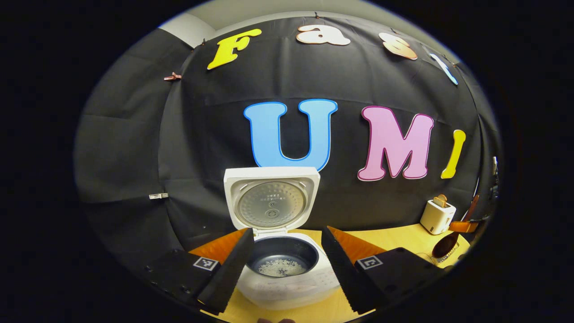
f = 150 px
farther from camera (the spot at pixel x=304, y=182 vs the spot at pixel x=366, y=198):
spot at pixel x=366, y=198
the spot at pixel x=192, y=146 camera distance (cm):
59.6
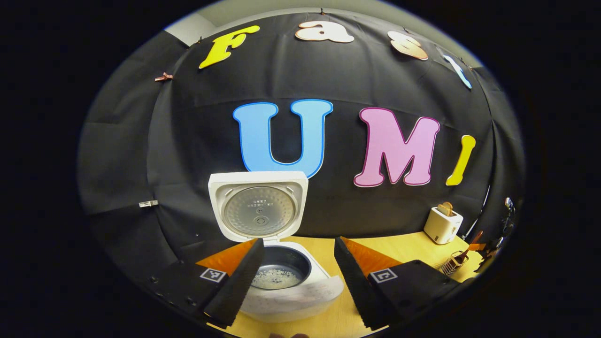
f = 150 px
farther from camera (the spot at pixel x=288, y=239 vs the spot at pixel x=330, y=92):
spot at pixel x=288, y=239
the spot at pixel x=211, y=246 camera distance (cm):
61.6
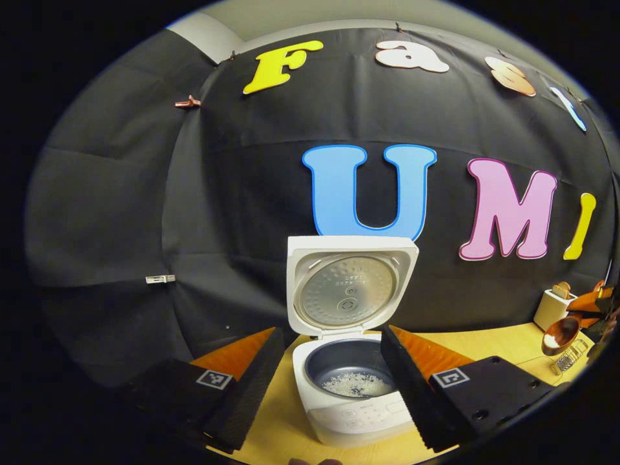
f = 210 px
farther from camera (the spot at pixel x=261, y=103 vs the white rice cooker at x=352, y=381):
spot at pixel x=261, y=103
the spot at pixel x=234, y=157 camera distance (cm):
58.4
